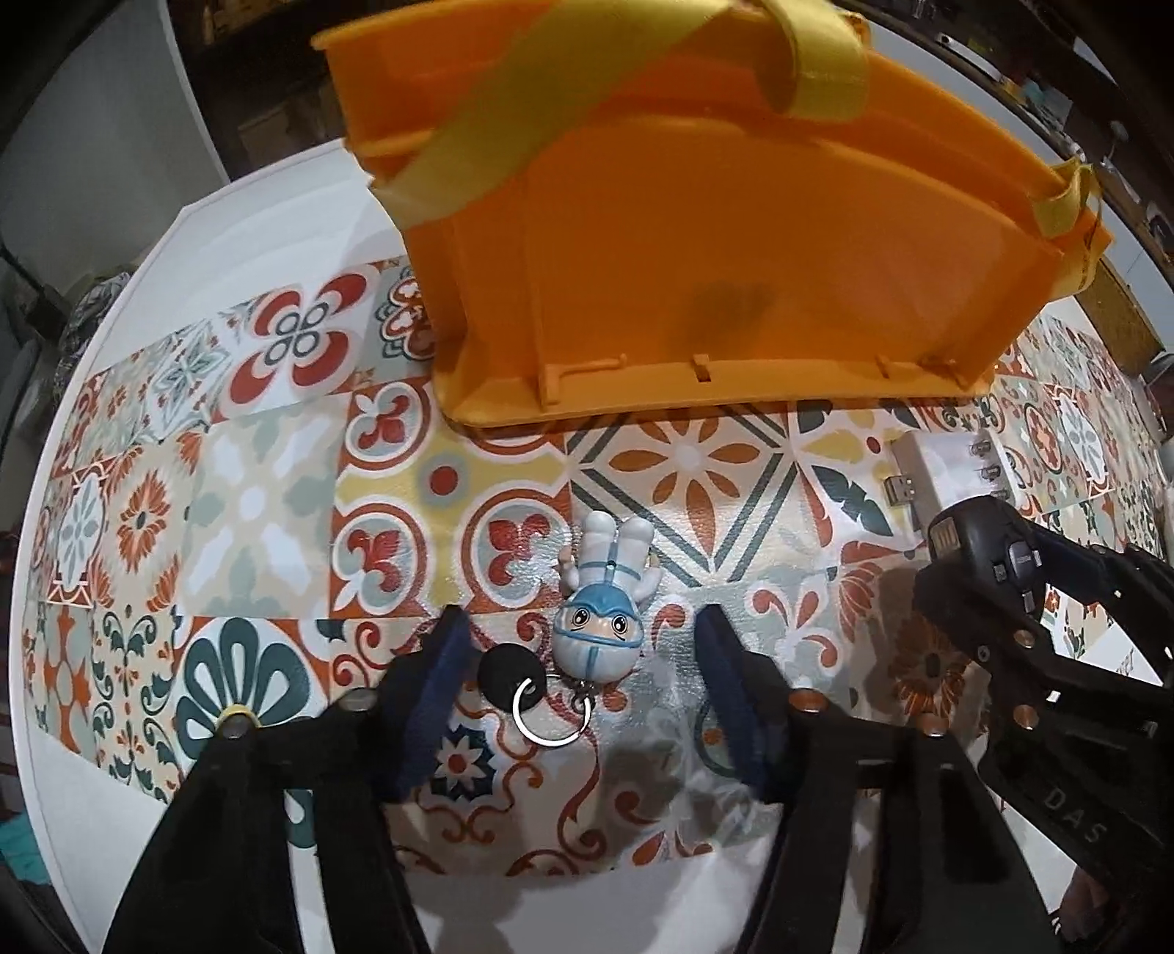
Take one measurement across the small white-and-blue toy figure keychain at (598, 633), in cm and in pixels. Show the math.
Real size ≈ 2.5 cm
Endpoints: (554, 619), (641, 647)
Size in pixels = sqrt((641 - 554)^2 + (647 - 619)^2) = 91 px
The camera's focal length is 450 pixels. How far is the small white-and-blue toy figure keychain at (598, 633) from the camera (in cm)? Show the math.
Distance from the camera = focal length * real size / size in pixels = 450 * 2.5 / 91 = 12.4 cm
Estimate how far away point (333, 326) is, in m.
0.196
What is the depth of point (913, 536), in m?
0.154
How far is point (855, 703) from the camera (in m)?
0.130
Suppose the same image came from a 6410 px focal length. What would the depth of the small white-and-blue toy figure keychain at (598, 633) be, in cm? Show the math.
Distance from the camera = focal length * real size / size in pixels = 6410 * 2.5 / 91 = 176.1 cm
